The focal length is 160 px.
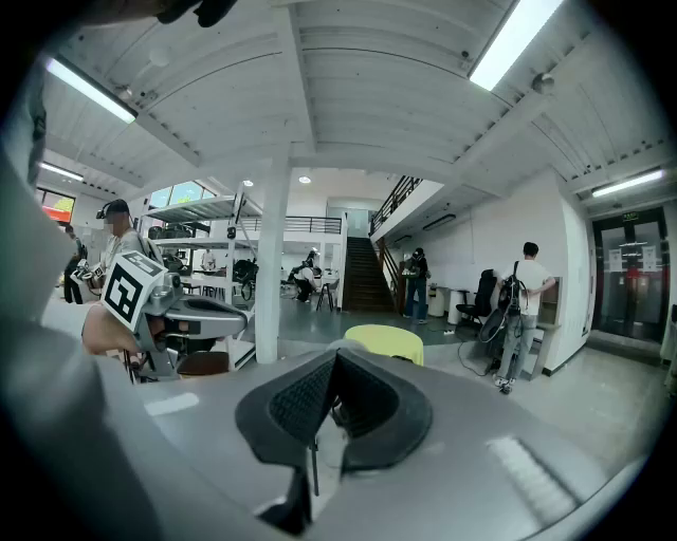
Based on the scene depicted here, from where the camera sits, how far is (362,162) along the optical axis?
1.861m

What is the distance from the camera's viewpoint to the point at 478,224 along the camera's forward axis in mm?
2681

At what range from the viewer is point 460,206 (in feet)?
9.940

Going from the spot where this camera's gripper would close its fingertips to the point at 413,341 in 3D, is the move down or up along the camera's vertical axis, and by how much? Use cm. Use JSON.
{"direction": "down", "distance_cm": 49.9}

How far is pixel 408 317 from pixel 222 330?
12.585 feet

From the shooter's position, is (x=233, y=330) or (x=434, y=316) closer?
(x=233, y=330)

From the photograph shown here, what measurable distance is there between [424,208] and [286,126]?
2893mm

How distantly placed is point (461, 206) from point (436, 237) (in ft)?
4.617

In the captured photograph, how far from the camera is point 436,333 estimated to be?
7.907 feet

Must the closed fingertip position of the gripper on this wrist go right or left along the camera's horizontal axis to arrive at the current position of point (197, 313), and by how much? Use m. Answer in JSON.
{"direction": "left", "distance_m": 0.179}

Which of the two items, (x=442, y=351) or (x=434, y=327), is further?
(x=434, y=327)

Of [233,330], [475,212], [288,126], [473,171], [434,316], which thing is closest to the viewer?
[233,330]

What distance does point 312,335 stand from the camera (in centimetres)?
212.1

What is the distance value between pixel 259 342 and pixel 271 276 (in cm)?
83.2

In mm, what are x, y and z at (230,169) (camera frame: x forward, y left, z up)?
(1911, 1660, 1532)

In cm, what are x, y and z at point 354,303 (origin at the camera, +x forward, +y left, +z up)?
(408.1, -40.4, -87.6)

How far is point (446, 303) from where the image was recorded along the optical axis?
3701mm

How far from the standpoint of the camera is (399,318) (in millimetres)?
3342

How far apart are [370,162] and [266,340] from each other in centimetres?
261.6

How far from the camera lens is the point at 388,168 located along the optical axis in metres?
1.930

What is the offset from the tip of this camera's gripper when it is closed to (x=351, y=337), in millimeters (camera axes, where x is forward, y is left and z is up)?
(1058, -102, -464)

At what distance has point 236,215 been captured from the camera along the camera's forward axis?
1302 millimetres

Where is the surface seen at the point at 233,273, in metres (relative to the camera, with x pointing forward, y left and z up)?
(1.511, 1.123, -0.031)

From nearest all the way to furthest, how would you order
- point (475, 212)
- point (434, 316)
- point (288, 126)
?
point (288, 126) → point (475, 212) → point (434, 316)

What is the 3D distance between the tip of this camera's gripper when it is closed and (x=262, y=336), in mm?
1995

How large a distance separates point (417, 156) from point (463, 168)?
66.4 centimetres
